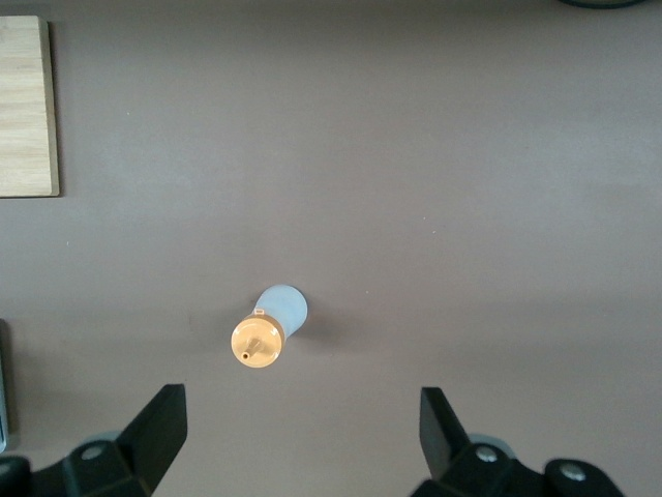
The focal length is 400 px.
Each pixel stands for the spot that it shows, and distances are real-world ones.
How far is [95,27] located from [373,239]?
482 millimetres

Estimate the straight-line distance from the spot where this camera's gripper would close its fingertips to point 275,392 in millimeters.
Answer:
445

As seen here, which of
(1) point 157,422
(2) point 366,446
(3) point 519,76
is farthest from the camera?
(2) point 366,446

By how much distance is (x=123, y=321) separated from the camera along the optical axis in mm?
579

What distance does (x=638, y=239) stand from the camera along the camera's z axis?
536 mm

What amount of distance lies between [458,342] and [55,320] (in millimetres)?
586

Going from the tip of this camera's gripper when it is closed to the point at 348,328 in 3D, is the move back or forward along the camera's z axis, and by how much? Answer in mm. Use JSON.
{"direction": "forward", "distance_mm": 401}

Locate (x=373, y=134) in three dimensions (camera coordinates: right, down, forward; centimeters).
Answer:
(5.5, -15.7, 54.0)

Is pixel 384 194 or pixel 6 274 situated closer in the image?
pixel 384 194

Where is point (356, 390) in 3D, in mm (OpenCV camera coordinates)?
(33, 201, 572)

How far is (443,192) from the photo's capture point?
0.543 m

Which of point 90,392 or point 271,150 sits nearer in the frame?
point 271,150

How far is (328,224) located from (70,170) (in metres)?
0.375

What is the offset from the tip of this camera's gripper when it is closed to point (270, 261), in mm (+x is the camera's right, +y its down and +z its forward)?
(-77, -44, 398)

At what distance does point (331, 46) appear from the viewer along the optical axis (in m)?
0.534

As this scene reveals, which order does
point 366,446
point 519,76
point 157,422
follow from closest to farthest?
point 157,422
point 519,76
point 366,446

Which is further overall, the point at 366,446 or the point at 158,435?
the point at 366,446

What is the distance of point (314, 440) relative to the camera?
0.581 m

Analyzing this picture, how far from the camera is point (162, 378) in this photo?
0.584m

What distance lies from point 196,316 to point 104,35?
1.341 ft

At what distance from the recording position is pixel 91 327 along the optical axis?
1.912 ft

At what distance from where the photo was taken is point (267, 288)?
0.565 metres

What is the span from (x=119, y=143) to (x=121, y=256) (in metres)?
0.159

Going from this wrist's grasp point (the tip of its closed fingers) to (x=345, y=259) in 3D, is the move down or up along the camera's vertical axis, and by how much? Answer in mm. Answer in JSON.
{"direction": "up", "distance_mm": 47}

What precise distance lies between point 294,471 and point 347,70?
1.884ft

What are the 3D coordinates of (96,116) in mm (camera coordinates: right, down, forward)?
(-332, -187, 556)

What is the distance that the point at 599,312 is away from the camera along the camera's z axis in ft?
1.792
